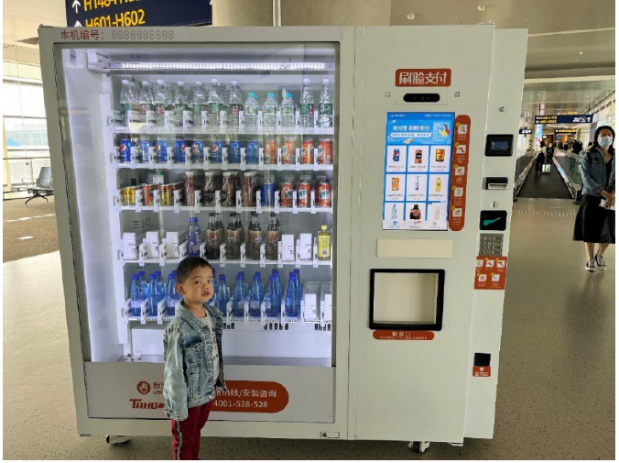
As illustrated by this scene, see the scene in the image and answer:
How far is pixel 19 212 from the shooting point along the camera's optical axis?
1084 centimetres

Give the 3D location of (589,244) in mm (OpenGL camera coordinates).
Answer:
(3520, -161, -5902)

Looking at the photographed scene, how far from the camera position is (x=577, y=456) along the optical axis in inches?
99.1

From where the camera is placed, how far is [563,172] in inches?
737

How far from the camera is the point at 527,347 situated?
378 cm

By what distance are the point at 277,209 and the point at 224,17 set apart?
2040mm

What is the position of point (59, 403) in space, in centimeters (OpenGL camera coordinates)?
(-161, -111, -302)

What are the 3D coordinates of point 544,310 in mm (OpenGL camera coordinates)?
(2296, -770, -4586)

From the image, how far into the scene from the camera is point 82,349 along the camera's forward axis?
2.41 meters

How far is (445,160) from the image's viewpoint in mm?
2158

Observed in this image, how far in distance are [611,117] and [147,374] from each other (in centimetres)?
2117

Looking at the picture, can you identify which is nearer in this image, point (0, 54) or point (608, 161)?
point (0, 54)

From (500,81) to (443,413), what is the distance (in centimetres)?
165

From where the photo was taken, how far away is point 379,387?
2387mm

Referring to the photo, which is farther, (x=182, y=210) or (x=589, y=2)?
(x=589, y=2)

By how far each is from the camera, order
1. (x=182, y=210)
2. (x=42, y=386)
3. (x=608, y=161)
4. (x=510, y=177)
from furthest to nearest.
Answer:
(x=608, y=161) > (x=42, y=386) > (x=182, y=210) > (x=510, y=177)

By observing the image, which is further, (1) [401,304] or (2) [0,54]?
(2) [0,54]

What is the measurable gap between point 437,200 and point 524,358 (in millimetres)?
2105

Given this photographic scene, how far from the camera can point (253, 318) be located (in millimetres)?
2734

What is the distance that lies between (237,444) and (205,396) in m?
0.63

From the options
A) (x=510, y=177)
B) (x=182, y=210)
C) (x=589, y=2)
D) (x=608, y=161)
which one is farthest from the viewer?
(x=589, y=2)

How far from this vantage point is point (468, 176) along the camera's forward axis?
85.0 inches

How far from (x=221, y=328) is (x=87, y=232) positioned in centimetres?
86
